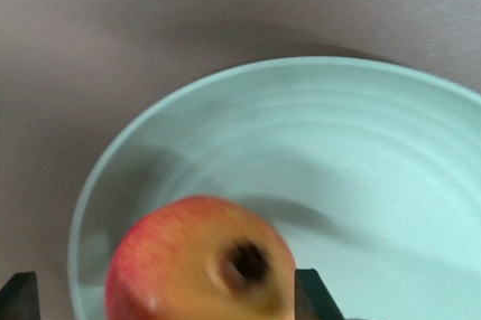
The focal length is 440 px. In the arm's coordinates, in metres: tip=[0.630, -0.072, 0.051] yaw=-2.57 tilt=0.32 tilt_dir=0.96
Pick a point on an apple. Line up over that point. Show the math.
Apple: at (202, 293)
Spot straight below the gripper: (167, 277)
Offset right in the picture ≈ 0.016 m
Offset up in the picture ≈ 0.001 m
Picture right, in the arm's axes = (cos(yaw), sin(yaw)) = (cos(-2.57), sin(-2.57)) = (-0.841, -0.541)
Picture up, in the arm's axes = (-sin(yaw), cos(yaw)) = (0.541, -0.841)
Move = offset right × picture right + offset up × picture up = 0.016 × (-0.841, -0.541) + 0.001 × (0.541, -0.841) = (-0.013, -0.009) m
New position = tip + move = (0.630, -0.072) + (-0.013, -0.009) = (0.617, -0.081) m
Distance to move = √((-0.013)² + (-0.009)²) = 0.016 m
Lined up already (within 0.02 m)? 0.016 < 0.02, so yes
